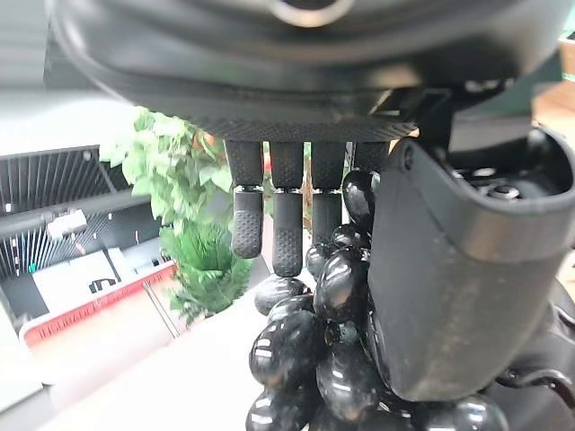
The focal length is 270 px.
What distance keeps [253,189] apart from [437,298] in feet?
0.356

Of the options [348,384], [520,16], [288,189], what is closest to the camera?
[520,16]

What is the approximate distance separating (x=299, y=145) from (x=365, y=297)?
84 mm

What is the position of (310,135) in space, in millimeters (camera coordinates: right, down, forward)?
(3, -29, 87)

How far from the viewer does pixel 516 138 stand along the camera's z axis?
56 mm

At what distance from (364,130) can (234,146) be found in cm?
7.4

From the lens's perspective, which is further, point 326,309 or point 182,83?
point 326,309

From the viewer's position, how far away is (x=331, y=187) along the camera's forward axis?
15.1cm

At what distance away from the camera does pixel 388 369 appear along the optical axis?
0.251ft

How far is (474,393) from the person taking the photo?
7.7cm

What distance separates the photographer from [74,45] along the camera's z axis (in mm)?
46

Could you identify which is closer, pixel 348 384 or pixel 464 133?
pixel 464 133

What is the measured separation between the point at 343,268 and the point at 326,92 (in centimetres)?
5.0

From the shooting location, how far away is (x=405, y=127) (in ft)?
0.222

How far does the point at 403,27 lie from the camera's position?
4.3 cm

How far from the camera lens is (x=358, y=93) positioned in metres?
0.055

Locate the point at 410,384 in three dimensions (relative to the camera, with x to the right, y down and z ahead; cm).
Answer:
(2.9, 4.2, 7.1)

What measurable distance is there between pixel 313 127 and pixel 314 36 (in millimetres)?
29

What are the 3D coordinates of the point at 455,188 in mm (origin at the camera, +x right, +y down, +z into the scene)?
(29, -7, 50)

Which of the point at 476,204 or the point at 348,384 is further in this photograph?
the point at 348,384

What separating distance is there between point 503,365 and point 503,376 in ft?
0.131

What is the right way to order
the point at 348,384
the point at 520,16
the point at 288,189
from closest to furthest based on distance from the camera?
the point at 520,16, the point at 348,384, the point at 288,189

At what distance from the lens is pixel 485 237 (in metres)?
0.050
